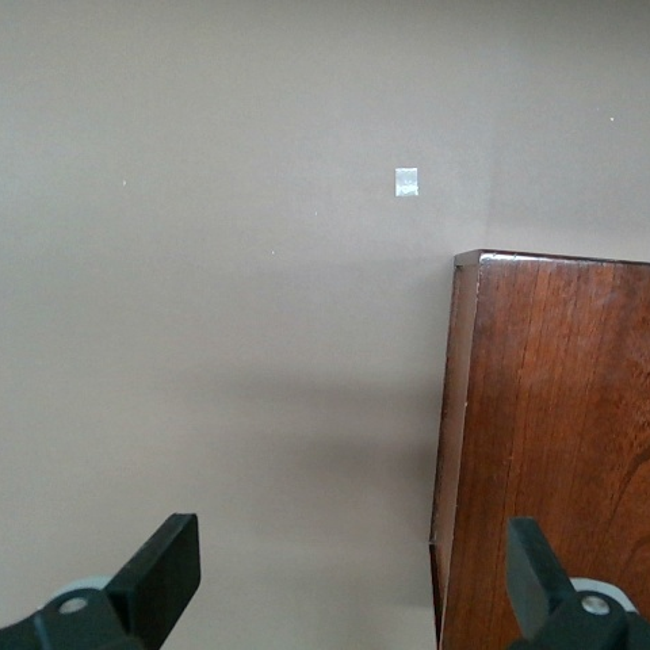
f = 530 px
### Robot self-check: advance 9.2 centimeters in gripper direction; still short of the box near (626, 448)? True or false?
true

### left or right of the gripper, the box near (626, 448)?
Right, I think.

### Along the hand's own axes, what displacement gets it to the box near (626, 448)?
The gripper should go 18.8 centimeters to the right, 4.5 centimeters down and 22.0 centimeters forward.

